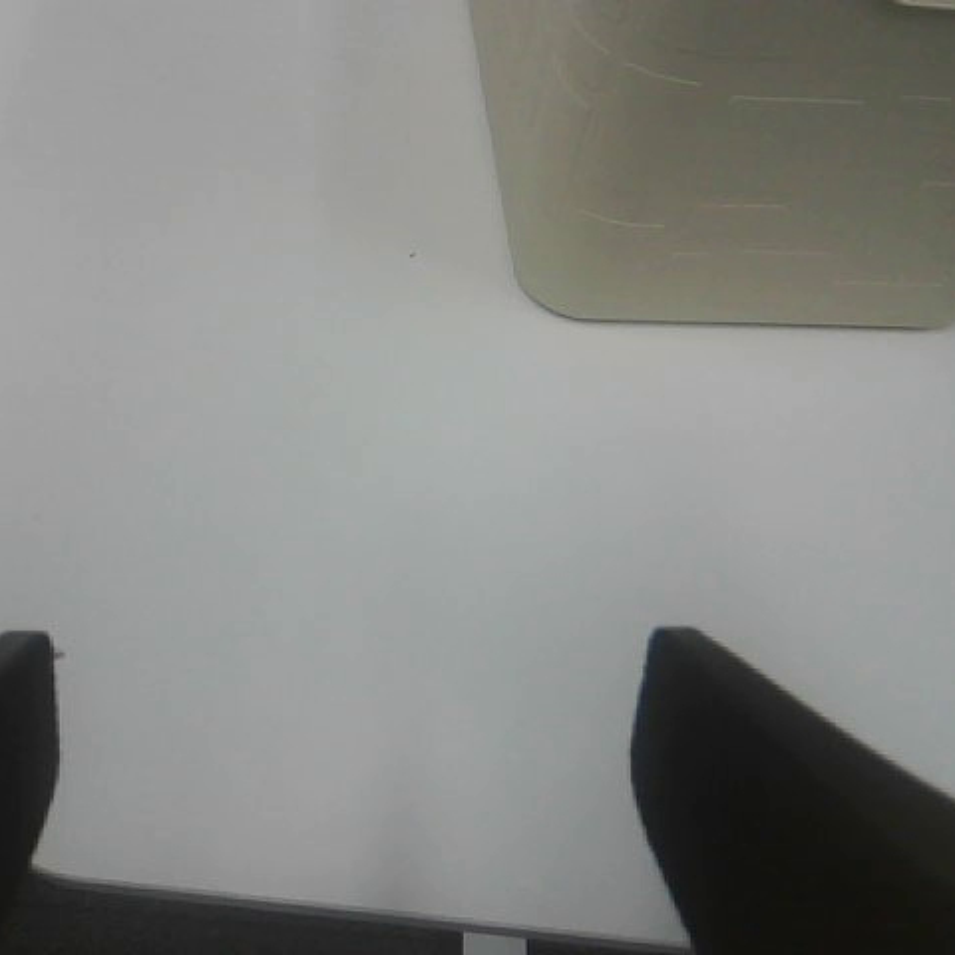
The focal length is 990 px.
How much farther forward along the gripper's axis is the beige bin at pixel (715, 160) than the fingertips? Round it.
27 cm

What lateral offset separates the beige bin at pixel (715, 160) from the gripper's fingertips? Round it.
Right by 14 cm

